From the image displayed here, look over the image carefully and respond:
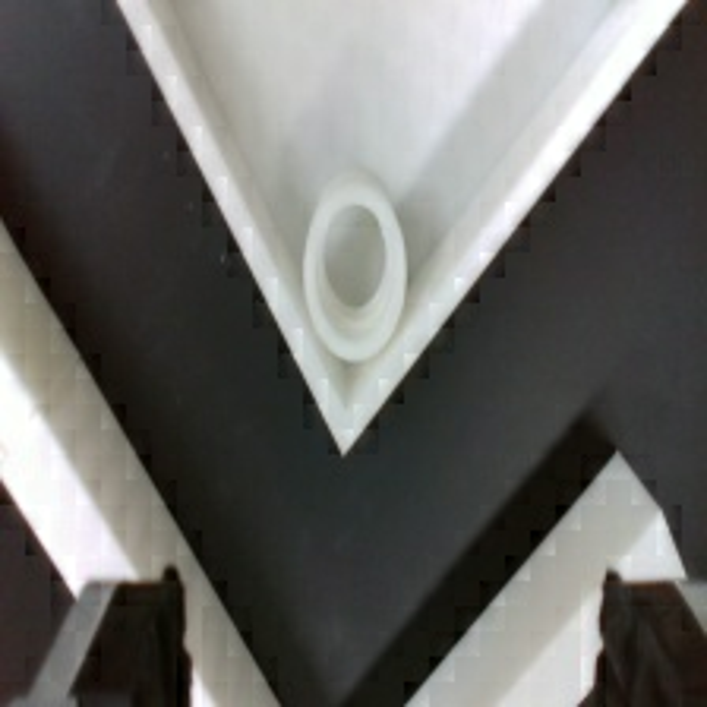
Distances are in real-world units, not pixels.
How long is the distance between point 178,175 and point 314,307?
0.059 m

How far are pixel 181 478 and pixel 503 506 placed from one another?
128 mm

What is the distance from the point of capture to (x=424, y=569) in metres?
0.206

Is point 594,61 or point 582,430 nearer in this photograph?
point 594,61

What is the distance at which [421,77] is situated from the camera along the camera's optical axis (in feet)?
0.567

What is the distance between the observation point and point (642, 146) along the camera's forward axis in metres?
0.182

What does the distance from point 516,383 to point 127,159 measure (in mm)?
150

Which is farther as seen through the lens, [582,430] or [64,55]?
[582,430]

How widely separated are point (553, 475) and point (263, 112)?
0.138 m

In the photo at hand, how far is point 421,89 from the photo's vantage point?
0.570 ft

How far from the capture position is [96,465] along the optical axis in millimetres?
170

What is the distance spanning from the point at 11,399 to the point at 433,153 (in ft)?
0.482

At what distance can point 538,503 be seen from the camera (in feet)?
0.669

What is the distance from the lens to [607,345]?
0.637ft

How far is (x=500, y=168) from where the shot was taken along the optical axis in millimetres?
178

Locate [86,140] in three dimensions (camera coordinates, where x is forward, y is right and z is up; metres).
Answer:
(0.173, -0.094, 0.040)

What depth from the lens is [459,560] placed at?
0.206 meters

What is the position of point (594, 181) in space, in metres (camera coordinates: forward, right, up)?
(0.183, 0.087, 0.034)

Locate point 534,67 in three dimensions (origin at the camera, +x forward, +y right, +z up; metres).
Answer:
(0.174, 0.061, 0.055)

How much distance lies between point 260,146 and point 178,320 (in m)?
0.048
